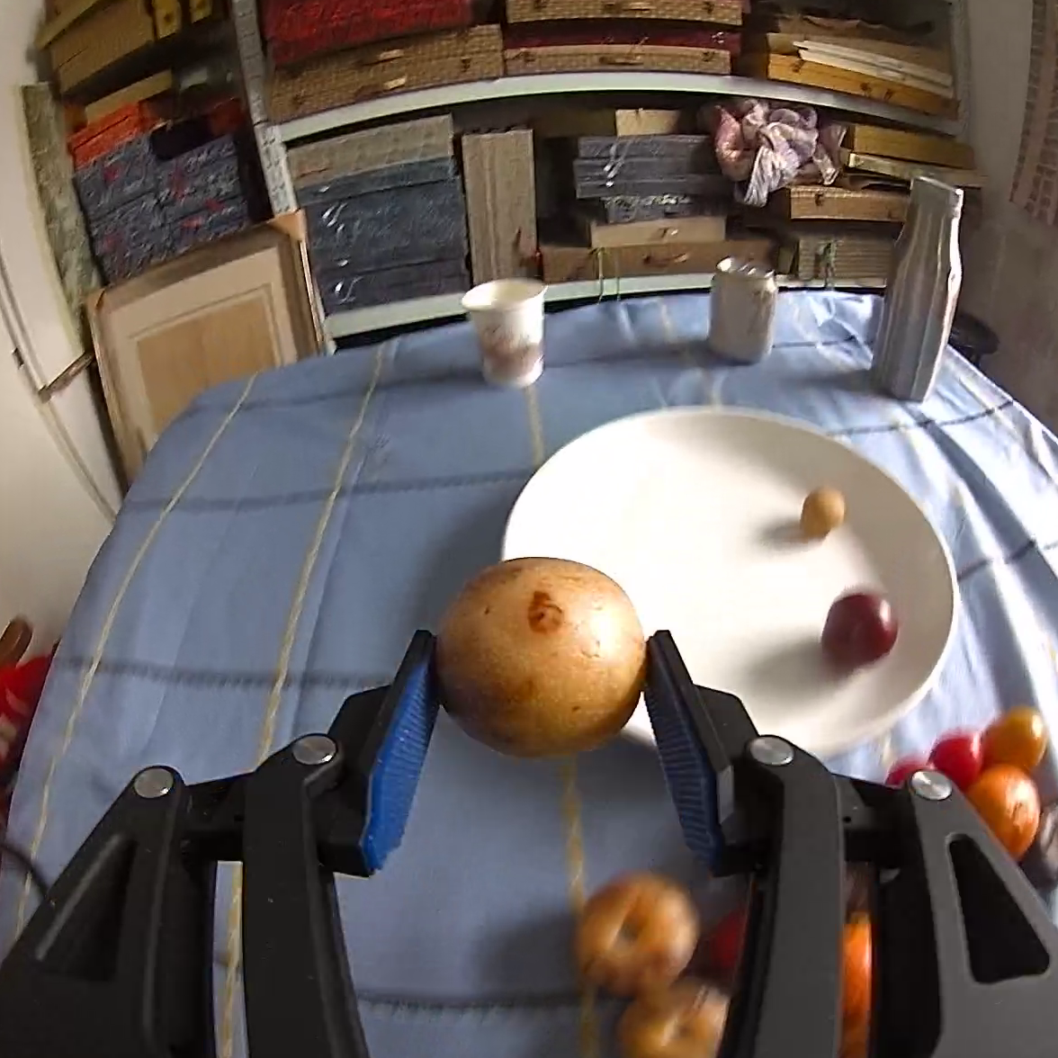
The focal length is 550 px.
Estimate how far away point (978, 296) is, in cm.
122.1
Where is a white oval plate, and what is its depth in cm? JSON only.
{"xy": [681, 503], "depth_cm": 34.8}
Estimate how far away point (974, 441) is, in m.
0.382
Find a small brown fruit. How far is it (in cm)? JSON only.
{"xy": [820, 515], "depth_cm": 30.3}
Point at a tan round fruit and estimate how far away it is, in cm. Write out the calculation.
Pixel: (541, 641)
Endpoints: (436, 657), (645, 657)
Size in pixels = 645 − 436 = 209 px
Real size ≈ 4.2 cm
Distance from the camera = focal length × real size / size in pixels = 550 × 4.2 / 209 = 11.1 cm
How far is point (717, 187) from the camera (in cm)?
115.0
